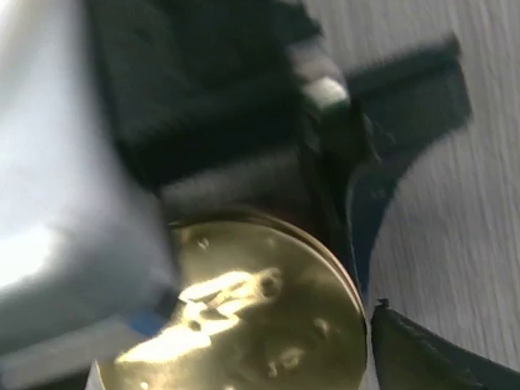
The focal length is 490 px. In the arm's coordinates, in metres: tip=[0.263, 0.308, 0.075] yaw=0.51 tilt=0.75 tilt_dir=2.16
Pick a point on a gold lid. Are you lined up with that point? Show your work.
Gold lid: pixel (246, 381)
Spot straight below the gripper: (230, 321)
Gap right in the image ≈ 0.005 m
Gap up in the image ≈ -0.017 m
Image right, in the arm's axes = (cos(yaw), sin(yaw)) = (cos(0.51), sin(0.51)) = (0.873, 0.488)
Image up, in the arm's axes = (-sin(yaw), cos(yaw)) = (-0.488, 0.873)
Move = gap right × image right + gap up × image up = 0.005 × (0.873, 0.488) + (-0.017) × (-0.488, 0.873) = (0.013, -0.012) m
Target = tip + move = (0.263, 0.308) + (0.013, -0.012) = (0.276, 0.296) m
Length of the move = √(0.013² + (-0.012)²) = 0.018 m
Lined up (within 0.02 m)? 0.018 < 0.02, so yes
